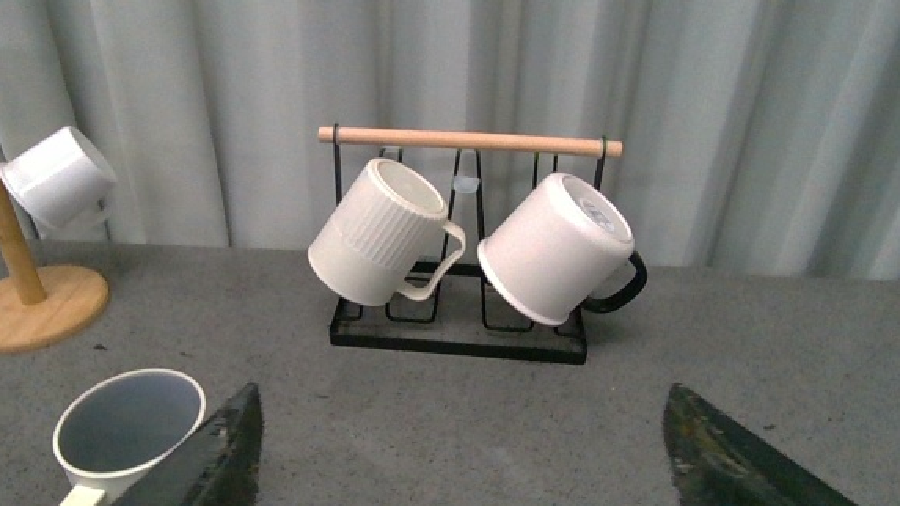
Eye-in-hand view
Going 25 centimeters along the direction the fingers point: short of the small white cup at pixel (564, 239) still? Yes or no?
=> yes
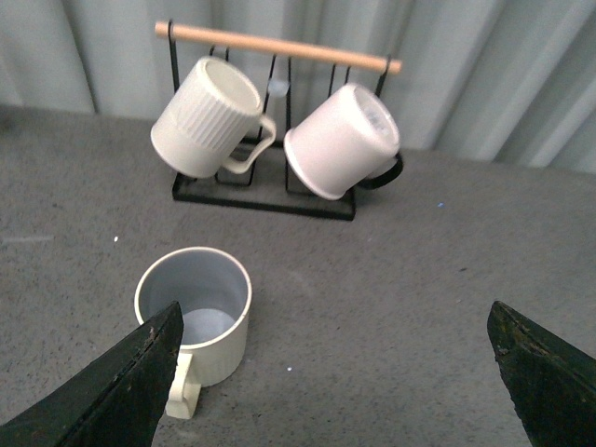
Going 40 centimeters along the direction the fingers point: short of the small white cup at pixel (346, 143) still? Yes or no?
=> no
